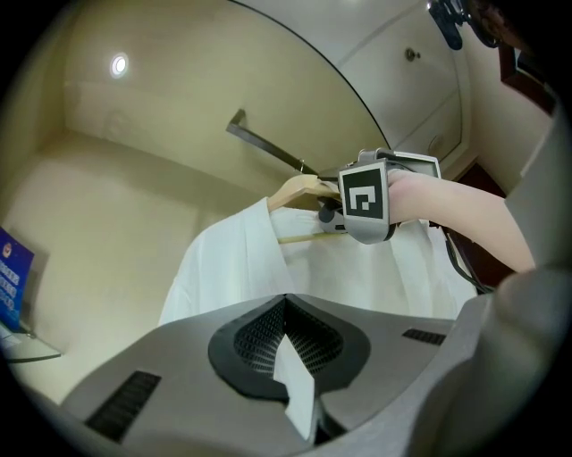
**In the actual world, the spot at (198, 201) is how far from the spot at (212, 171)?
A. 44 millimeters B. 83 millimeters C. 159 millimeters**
C.

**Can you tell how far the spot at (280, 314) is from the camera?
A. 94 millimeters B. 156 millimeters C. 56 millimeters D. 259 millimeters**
A.

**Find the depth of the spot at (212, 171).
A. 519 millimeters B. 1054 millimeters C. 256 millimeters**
A.

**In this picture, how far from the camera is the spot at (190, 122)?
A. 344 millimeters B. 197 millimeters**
A.

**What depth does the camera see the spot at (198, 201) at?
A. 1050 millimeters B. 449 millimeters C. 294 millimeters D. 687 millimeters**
B.

